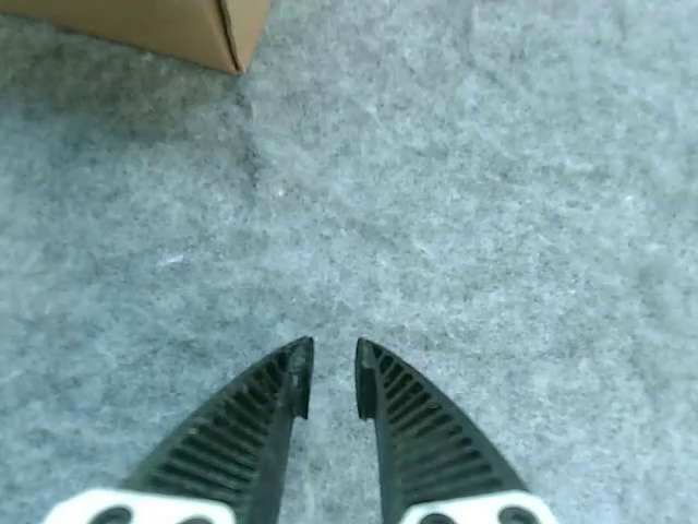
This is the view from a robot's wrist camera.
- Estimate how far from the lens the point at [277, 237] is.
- About 5.7 inches from the camera.
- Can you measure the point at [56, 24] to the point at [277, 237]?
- It comes to 3.9 inches.
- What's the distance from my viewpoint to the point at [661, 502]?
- 5.3 inches or so.
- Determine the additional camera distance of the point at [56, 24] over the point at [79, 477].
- The point at [56, 24] is farther by 1.0 inches.
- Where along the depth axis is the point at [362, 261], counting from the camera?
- The depth is 5.7 inches.
